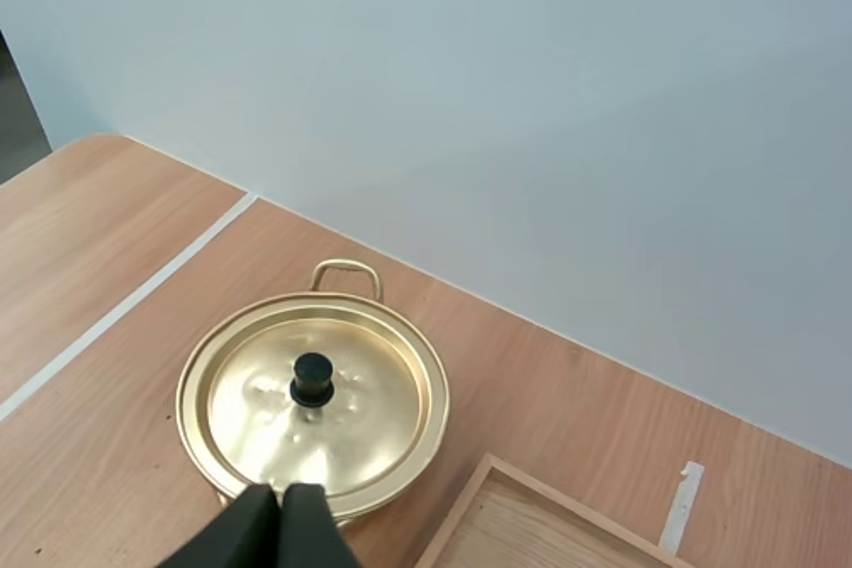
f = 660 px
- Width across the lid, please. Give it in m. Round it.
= 0.17
